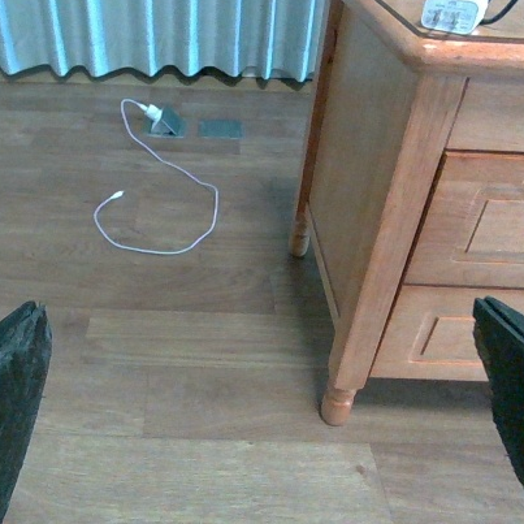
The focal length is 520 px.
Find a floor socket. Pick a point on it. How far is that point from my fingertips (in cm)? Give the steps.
Where the fingertips would meet: at (256, 313), depth: about 10.2 cm
Floor socket: at (220, 129), depth: about 148.0 cm
Ahead = object depth - fingertip depth = 148.0 - 10.2 = 137.8 cm
Right of the fingertips: about 3.8 cm
Down from the fingertips: about -27.5 cm
Total distance = sqrt(ahead^2 + right^2 + down^2) = sqrt(137.8^2 + 3.8^2 + (-27.5)^2) = 140.6 cm
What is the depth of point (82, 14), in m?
1.661
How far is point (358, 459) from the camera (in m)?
0.648
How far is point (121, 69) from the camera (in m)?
1.803
